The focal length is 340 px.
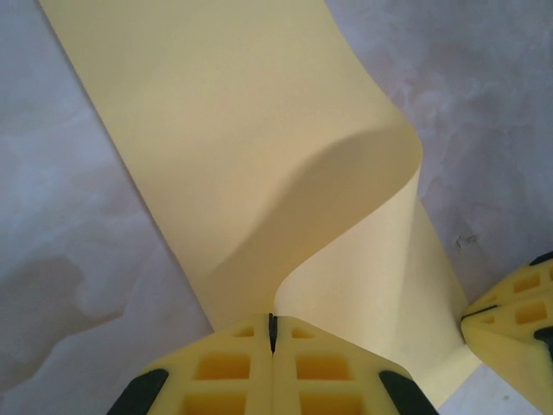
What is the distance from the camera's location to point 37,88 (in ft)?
0.324

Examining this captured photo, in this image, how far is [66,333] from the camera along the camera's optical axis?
9.5cm

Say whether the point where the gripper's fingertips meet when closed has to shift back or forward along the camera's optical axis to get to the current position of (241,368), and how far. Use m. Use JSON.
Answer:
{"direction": "back", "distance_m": 0.022}

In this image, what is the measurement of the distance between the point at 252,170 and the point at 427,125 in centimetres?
8.4

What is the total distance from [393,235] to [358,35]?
0.084 meters

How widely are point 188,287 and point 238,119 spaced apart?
5.9 cm

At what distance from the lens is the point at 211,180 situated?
0.372 feet

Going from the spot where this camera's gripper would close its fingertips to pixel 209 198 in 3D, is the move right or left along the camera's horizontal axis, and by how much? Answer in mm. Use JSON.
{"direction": "left", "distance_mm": 21}

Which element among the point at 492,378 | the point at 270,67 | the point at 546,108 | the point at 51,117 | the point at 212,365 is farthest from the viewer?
the point at 546,108

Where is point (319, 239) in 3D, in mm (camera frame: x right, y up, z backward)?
(17, -10, -123)

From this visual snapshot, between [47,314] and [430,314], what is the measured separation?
0.136 meters

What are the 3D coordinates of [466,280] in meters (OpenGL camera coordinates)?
(0.085, -0.030, -0.147)

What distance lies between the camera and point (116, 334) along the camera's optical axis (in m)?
0.099

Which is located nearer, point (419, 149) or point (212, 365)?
point (212, 365)

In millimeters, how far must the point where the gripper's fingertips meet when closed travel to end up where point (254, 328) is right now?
14

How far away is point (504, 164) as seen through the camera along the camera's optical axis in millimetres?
162

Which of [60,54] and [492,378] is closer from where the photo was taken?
[60,54]

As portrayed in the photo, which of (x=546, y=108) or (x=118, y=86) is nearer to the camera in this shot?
(x=118, y=86)

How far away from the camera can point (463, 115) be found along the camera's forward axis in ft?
0.514

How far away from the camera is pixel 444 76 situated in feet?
0.509

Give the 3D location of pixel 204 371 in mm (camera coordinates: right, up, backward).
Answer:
(-14, -33, -70)

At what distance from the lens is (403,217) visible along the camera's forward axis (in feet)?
0.434

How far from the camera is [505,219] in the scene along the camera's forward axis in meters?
0.159

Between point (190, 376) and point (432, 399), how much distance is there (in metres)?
0.116

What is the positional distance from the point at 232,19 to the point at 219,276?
9.1 centimetres

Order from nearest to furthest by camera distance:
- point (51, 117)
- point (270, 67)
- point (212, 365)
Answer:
point (212, 365) < point (51, 117) < point (270, 67)

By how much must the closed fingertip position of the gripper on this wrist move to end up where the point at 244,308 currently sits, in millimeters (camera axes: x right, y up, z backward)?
(-9, 2, -19)
